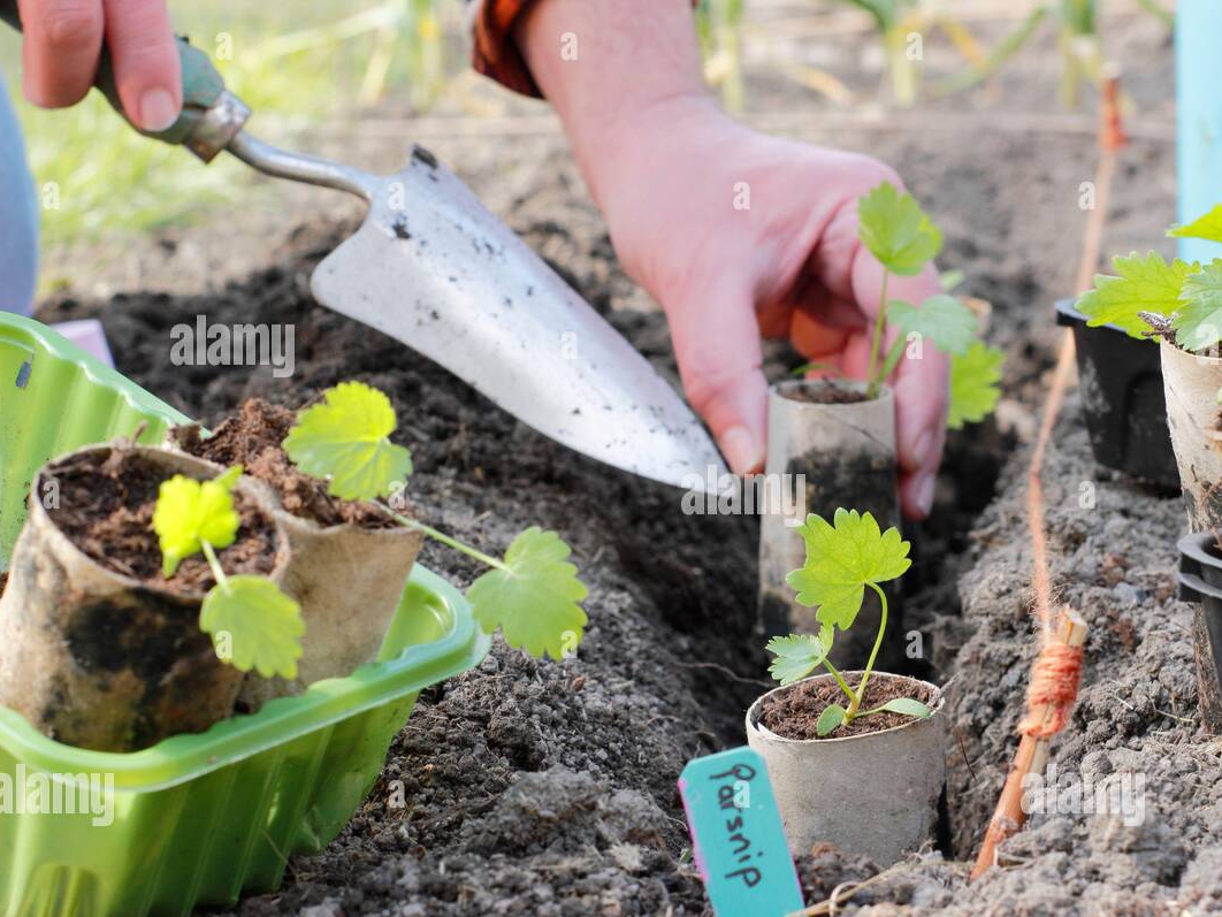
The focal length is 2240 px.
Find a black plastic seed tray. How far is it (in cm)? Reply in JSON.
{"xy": [1122, 398], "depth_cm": 72.2}
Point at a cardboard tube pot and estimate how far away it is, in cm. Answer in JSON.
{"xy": [1201, 483], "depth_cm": 57.8}
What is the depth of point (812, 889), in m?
0.545
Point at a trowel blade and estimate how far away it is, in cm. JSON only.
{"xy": [508, 325], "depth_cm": 73.8}
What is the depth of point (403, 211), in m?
0.747
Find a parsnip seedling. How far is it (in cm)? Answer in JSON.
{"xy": [384, 466], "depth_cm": 50.6}
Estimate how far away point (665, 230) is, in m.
0.760
